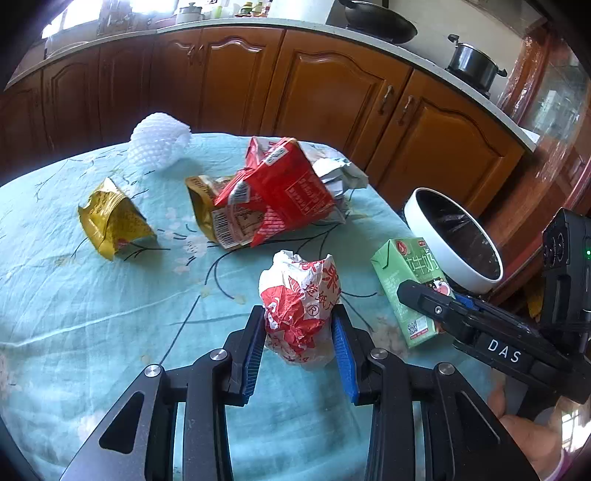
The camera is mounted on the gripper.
Between the red snack bag located at (281, 192) and the crumpled red-and-white wrapper located at (299, 307), which is nearer the lens? Format: JSON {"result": "crumpled red-and-white wrapper"}
Please tell me the depth of the yellow wrapper located at (111, 222) as seen from the camera. Answer in cm. Format: JSON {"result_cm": 12.4}
How far away does point (494, 268) sit from the point where this was shot in cm? Format: JSON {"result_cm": 27.6}
If I drew a straight line from point (112, 257) to the yellow wrapper located at (111, 222), how long would it be in cm? Format: JSON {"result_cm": 2.5}
